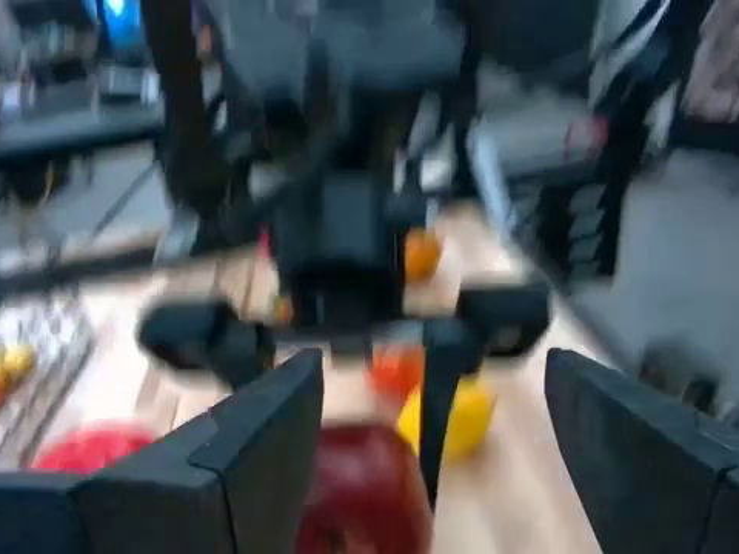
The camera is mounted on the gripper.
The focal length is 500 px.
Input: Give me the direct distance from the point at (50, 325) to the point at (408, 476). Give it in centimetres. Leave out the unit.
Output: 58.0
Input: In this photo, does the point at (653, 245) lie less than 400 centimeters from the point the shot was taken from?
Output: yes
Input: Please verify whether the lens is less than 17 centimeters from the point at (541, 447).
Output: no
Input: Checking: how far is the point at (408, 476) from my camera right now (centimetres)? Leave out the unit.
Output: 18.8
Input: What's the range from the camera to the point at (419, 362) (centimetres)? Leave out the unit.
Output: 36.7
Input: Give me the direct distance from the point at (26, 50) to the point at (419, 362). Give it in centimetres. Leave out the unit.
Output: 537.0
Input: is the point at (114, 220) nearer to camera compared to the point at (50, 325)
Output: no
